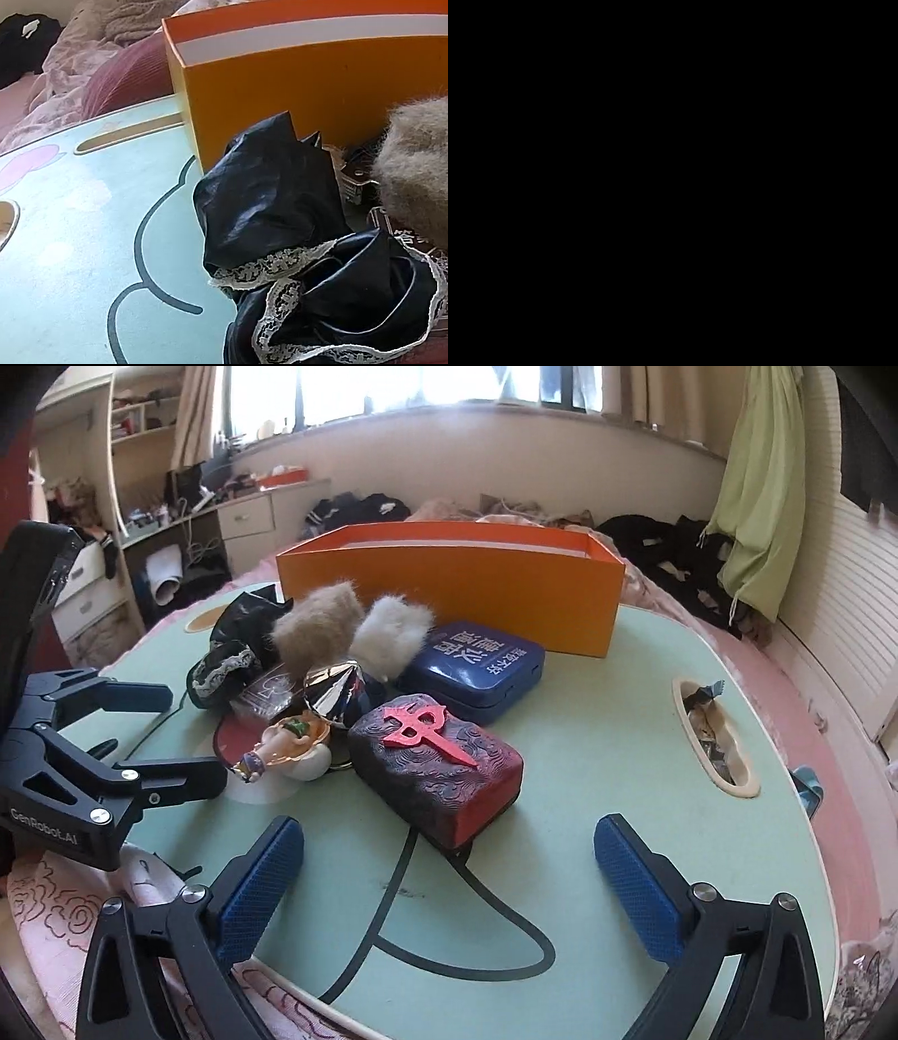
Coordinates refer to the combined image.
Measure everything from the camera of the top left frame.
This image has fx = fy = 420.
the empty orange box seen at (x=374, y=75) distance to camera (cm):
18
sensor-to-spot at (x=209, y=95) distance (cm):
18
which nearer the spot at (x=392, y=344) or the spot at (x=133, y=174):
spot at (x=392, y=344)
